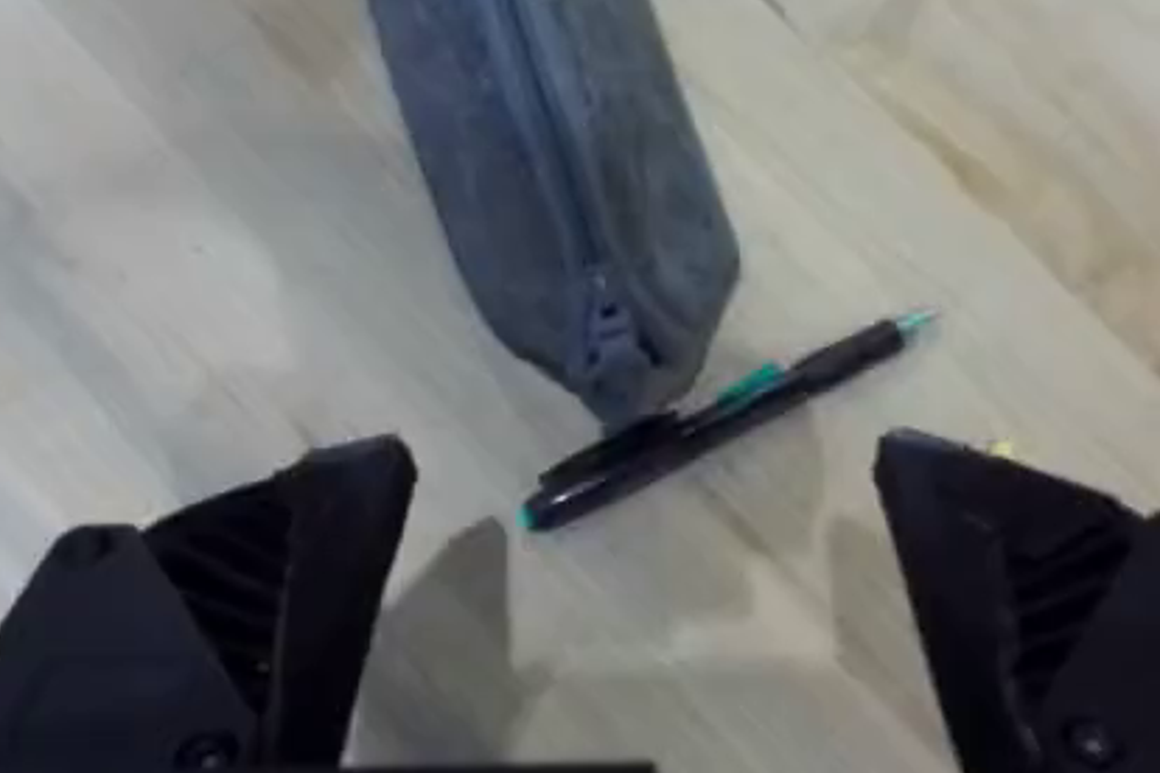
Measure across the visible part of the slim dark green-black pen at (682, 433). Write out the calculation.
Actual size: about 14.1 cm
Edge pixels: (523, 513), (926, 312)
Size in the image = sqrt((926 - 523)^2 + (513 - 312)^2) = 450 px
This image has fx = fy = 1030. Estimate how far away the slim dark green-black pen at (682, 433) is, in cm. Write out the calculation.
Distance = focal length * actual size / size in the image = 1030 * 14.1 / 450 = 32.3 cm
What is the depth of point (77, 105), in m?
0.33
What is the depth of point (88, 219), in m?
0.32
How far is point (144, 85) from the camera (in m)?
0.33
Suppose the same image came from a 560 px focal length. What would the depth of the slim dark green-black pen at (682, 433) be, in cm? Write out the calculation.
Distance = focal length * actual size / size in the image = 560 * 14.1 / 450 = 17.5 cm
